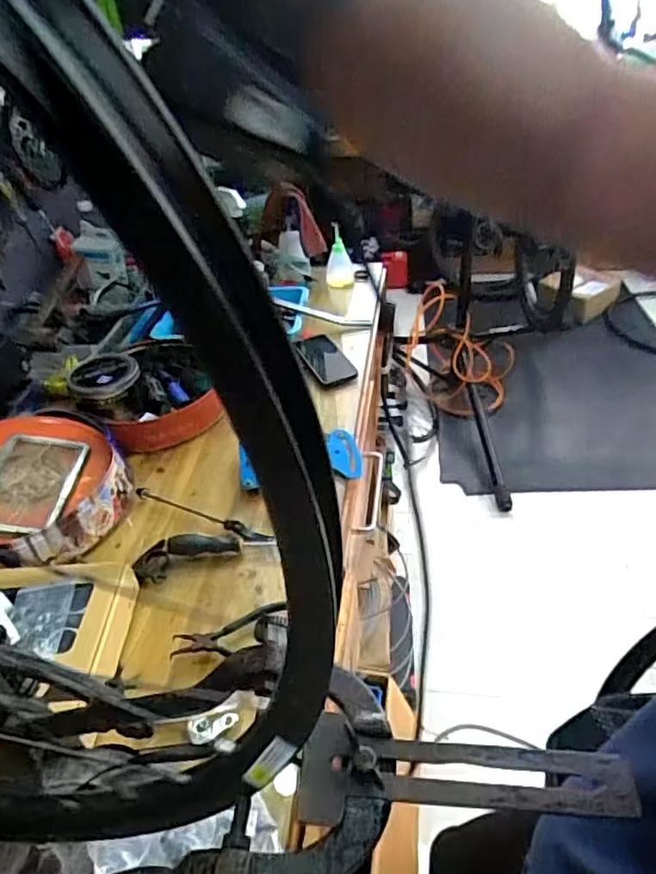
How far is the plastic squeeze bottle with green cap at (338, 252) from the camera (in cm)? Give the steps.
Edges: (336, 224), (336, 289)
Actual size ≈ 16.3 cm
Size in pixels = 289 − 224 = 65 px
Focal length ≈ 600 px
Depth = focal length × actual size / size in pixels = 600 × 16.3 / 65 = 150.5 cm
